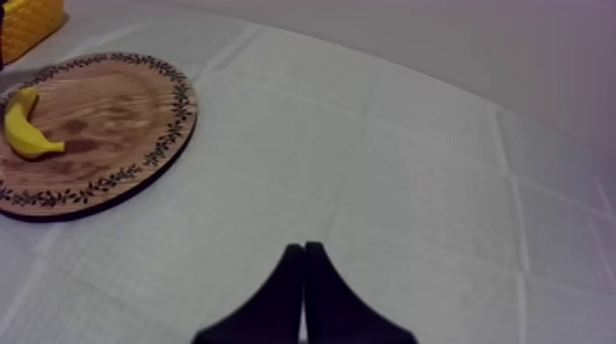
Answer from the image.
> Point column 165, row 66 is how far from the camera?
0.438 meters
> Which one is farther, camera-wise: point column 83, row 226 or point column 105, row 65?
point column 105, row 65
> Please compute the straight-line distance between point column 536, row 262 and point column 302, row 174.
0.291 meters
> how far point column 83, row 226 from point column 572, row 226
0.585 meters
